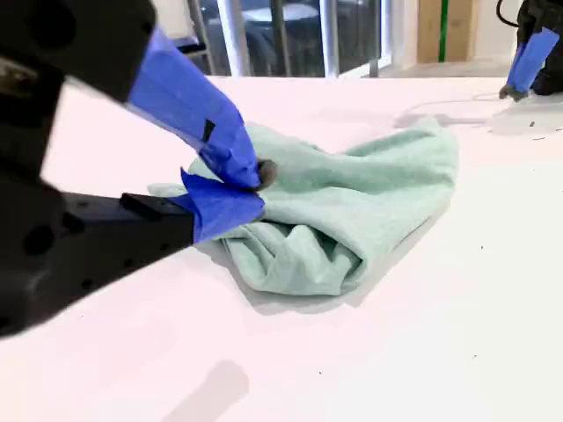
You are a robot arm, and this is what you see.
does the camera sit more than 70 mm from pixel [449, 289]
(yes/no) Yes.
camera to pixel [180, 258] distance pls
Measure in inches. Approx. 7.9 in.
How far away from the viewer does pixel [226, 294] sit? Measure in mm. Approx. 170 mm.
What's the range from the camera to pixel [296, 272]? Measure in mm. Approx. 147 mm.
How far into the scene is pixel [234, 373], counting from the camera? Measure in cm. Approx. 12.9 cm.
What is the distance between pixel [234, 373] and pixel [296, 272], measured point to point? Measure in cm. Approx. 4.3 cm.
